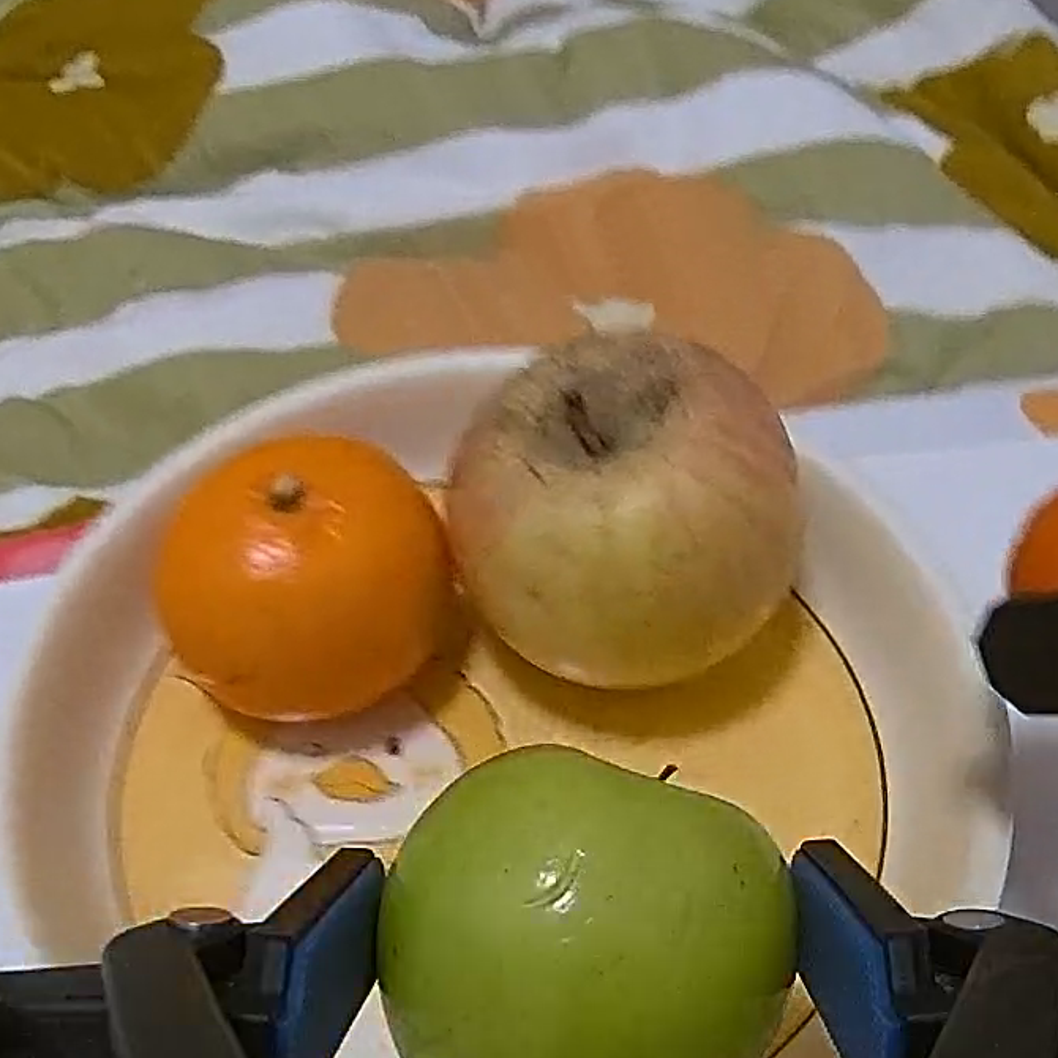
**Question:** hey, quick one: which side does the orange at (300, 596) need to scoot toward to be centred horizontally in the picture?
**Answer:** right

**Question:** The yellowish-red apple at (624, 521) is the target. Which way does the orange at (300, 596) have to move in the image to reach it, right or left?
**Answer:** right

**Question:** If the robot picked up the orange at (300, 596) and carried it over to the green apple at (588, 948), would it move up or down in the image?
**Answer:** down

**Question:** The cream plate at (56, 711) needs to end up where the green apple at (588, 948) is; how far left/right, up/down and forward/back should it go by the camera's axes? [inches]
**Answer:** 4.3 inches to the right, 0.6 inches down, 4.1 inches back

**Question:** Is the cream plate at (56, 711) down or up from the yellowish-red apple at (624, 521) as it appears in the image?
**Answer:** down

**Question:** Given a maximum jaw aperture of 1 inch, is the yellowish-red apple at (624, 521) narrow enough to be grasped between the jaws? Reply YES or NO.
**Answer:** NO

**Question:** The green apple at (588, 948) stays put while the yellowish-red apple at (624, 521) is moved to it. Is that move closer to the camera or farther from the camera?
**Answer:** closer

